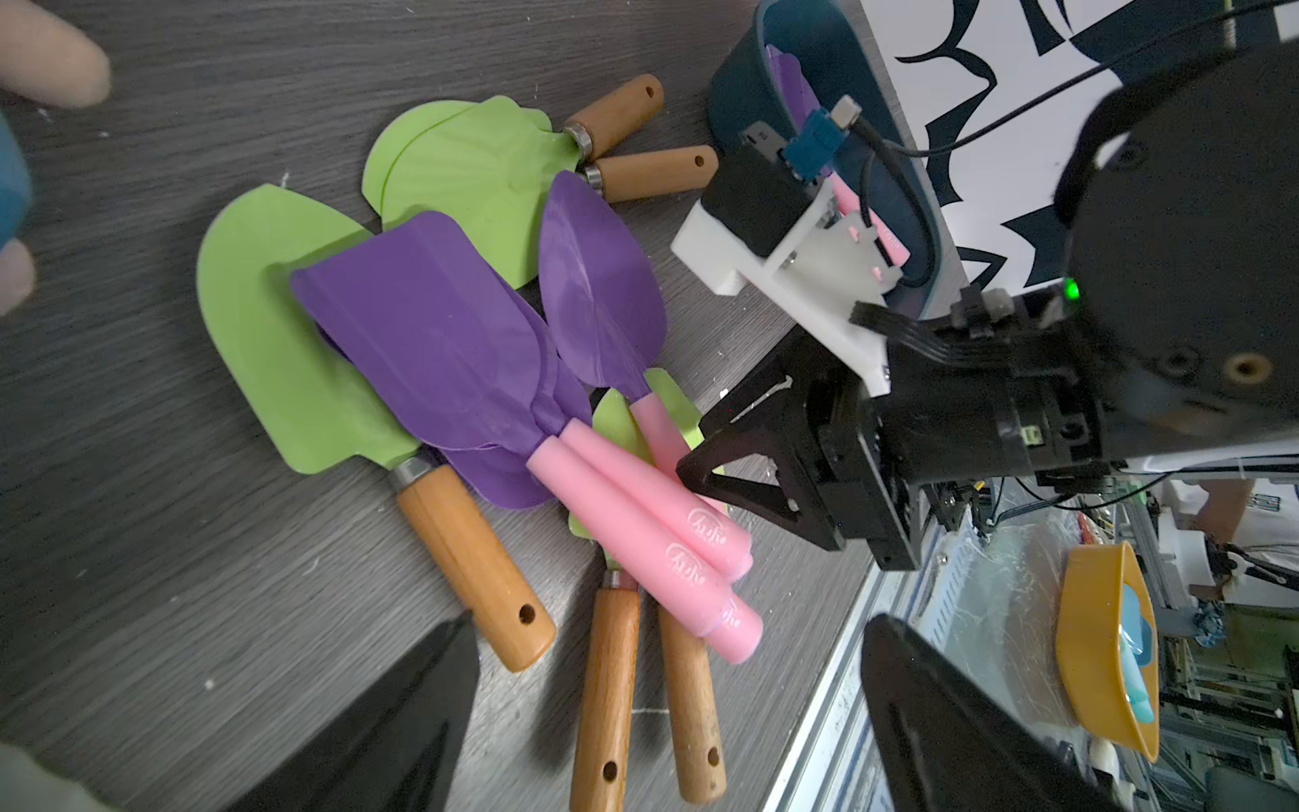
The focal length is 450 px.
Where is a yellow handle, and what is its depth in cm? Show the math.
Pixel: (440, 509)
Endpoints: (419, 477), (538, 659)
Apparent size = sqrt((538 - 419)**2 + (659 - 477)**2) = 217 px
Physical size ~ 7.7 cm
Distance = focal length * physical size / apparent size = 450 * 7.7 / 217 = 16.0 cm
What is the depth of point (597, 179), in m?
0.24
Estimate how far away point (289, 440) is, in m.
0.15
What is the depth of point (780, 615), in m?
0.30
